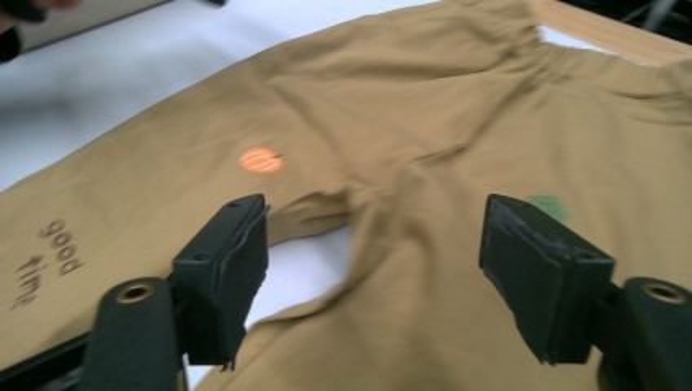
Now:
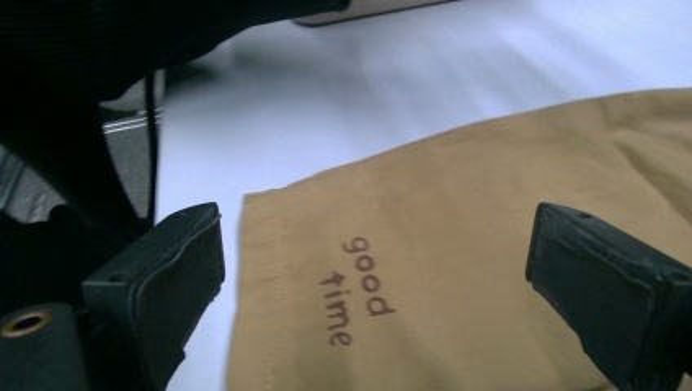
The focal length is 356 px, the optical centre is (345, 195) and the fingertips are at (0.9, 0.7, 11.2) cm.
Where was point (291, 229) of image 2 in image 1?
out of view
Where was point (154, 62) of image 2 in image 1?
out of view
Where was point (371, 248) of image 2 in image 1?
[66, 226]
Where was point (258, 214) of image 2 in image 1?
out of view
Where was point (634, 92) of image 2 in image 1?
[275, 45]
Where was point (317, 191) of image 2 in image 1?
[9, 197]
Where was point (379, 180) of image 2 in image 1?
[77, 170]
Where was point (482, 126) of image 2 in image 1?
[166, 102]
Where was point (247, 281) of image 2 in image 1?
out of view
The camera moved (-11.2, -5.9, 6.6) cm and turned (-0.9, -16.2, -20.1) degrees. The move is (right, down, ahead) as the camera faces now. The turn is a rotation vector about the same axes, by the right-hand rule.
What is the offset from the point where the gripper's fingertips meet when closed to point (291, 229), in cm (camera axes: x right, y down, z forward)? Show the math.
Match in image 1: out of view, so can't triangulate
Depth by eye ≈ 19.0 cm
Right of the camera = (x - centre x) · depth / focal length = (291 - 345) · 19.0 / 356 = -2.9 cm
Down from the camera = (y - centre y) · depth / focal length = (229 - 195) · 19.0 / 356 = 1.8 cm
From the fingertips = (right, down, depth) - fingertips = (-2.9, 1.8, 19.0) - (0.9, 0.7, 11.2) = (-3.8, 1.1, 7.8) cm
Between the fingers? no
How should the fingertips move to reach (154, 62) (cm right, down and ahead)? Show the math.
Match in image 1: out of view, so can't triangulate
Depth by eye ≈ 23.6 cm
Right of the camera ≈ -12.8 cm
Down from the camera ≈ -8.9 cm
From the fingertips = (right, down, depth) - fingertips = (-12.8, -8.9, 23.6) - (0.9, 0.7, 11.2) = (-13.7, -9.6, 12.4) cm
Between the fingers? no
